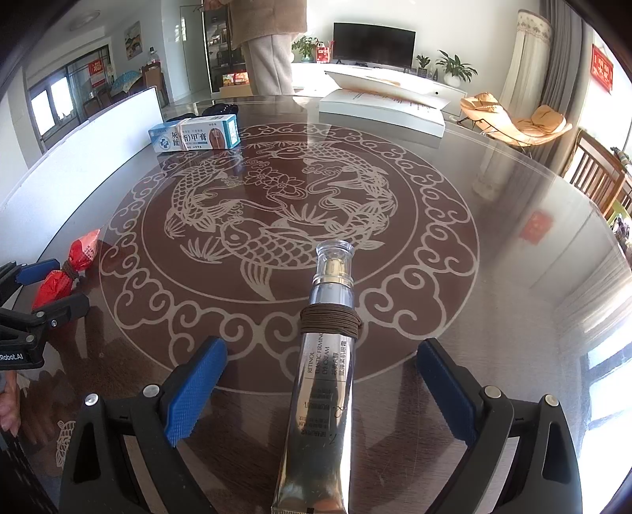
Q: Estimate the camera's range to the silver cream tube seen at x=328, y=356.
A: 3.7 inches.
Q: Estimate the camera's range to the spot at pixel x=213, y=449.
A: 3.3 inches.
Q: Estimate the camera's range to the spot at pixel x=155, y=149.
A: 10.3 inches.
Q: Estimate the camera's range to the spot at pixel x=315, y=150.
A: 9.7 inches.
